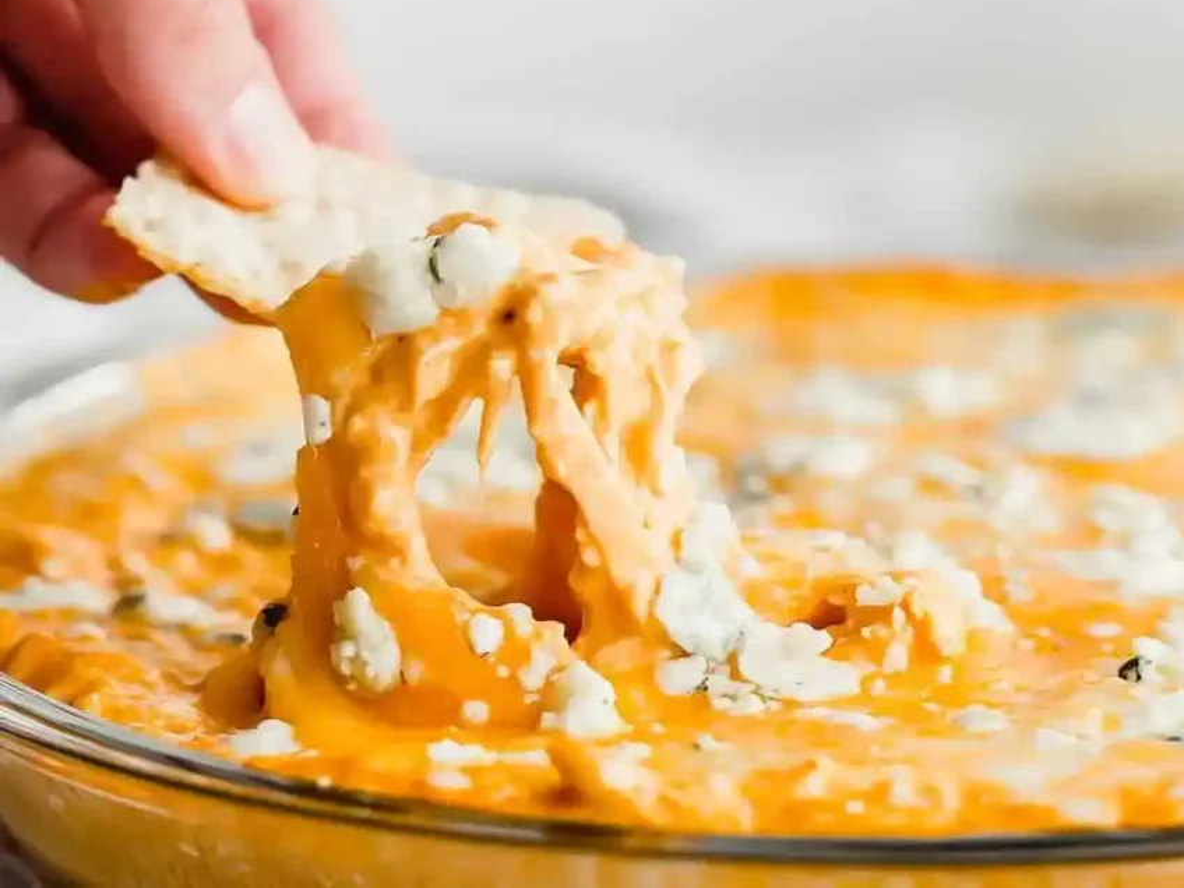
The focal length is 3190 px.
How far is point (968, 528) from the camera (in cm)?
41.9
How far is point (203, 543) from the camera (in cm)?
42.1
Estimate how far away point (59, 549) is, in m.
0.415
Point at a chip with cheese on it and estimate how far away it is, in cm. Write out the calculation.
Pixel: (320, 225)
Edges: (115, 229), (608, 212)
Size in the image = √((608 - 115)² + (229 - 212)²) = 493 px
Physical size ≈ 5.8 cm
Distance = focal length · physical size / size in the image = 3190 · 5.8 / 493 = 37.5 cm
